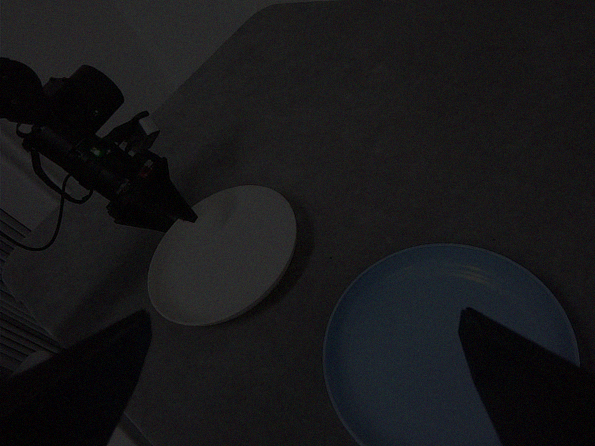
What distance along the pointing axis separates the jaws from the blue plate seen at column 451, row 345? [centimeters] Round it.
19
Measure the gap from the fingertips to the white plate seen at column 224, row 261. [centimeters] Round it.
41
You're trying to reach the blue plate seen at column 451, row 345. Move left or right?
right
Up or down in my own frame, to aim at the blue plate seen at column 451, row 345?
down
